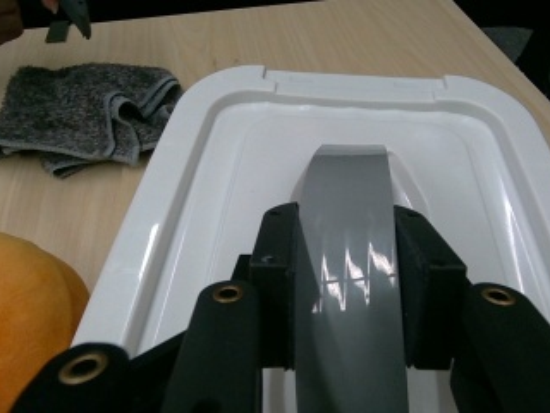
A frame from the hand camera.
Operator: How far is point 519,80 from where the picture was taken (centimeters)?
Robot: Approximately 40 centimeters
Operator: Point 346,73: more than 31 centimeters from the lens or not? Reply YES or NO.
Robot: YES
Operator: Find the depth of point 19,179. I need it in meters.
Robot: Approximately 0.33 meters
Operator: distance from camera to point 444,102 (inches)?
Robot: Approximately 7 inches
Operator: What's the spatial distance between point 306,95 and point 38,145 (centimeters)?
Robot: Approximately 24 centimeters
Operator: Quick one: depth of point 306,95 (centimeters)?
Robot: Approximately 19 centimeters
